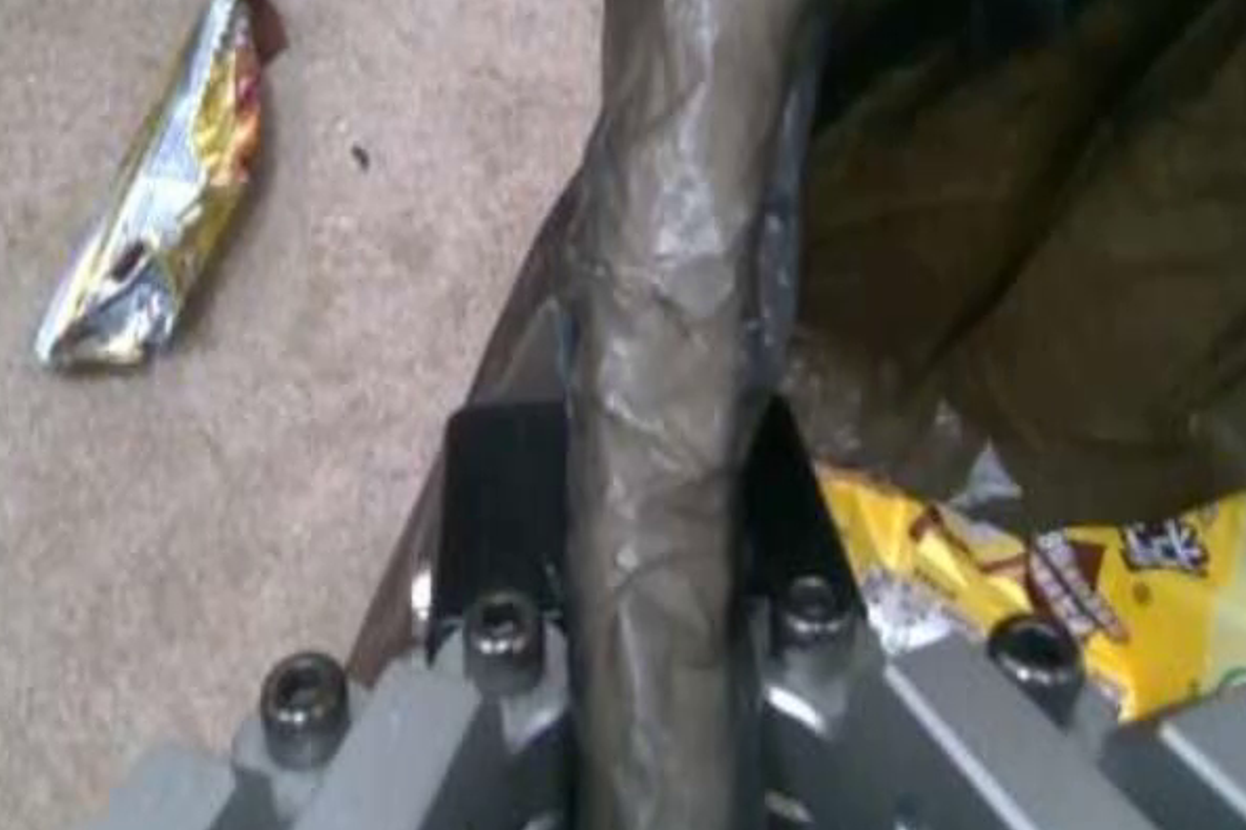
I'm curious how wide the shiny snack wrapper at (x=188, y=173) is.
It measures about 5.7 centimeters.
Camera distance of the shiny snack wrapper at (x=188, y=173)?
46.9 centimeters from the camera.
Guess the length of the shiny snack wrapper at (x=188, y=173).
Around 18.7 centimeters long.
